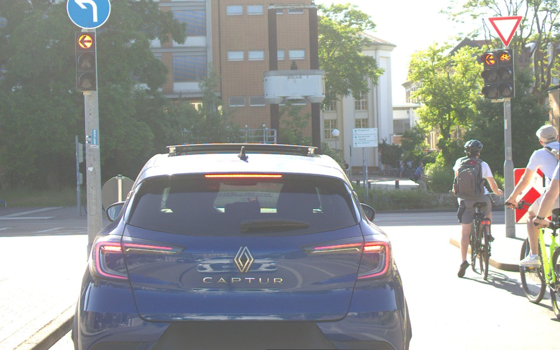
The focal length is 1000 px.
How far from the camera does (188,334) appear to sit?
4.87m

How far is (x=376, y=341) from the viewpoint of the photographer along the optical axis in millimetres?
4882

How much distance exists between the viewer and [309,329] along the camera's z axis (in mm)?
4847

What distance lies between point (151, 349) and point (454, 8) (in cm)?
6571

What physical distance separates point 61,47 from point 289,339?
47976mm

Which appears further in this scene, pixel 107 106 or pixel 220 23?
pixel 220 23

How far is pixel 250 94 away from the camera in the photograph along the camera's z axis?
79.5 meters

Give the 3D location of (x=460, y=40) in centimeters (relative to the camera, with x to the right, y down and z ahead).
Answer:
(1275, -908, 6971)

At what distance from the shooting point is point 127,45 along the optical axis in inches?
2152

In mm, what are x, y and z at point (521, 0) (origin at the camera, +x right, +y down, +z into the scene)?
(17421, -12119, 71396)

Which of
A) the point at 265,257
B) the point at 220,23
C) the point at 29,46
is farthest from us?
the point at 220,23

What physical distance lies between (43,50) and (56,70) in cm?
132

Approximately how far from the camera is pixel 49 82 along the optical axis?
52.9m

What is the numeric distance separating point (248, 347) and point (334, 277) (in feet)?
1.78

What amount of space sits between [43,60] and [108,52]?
4.54 meters

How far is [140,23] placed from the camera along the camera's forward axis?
5548 cm

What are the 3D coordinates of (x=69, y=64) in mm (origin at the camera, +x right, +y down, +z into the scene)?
(-10739, -5494, 51430)

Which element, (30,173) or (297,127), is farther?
(297,127)

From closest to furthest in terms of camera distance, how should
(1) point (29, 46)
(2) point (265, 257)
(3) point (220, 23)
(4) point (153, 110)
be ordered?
(2) point (265, 257), (1) point (29, 46), (4) point (153, 110), (3) point (220, 23)

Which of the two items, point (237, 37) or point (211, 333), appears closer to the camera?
point (211, 333)

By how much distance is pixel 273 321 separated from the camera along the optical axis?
16.0 feet

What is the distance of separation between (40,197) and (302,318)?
48.4m

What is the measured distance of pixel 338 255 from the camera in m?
4.99
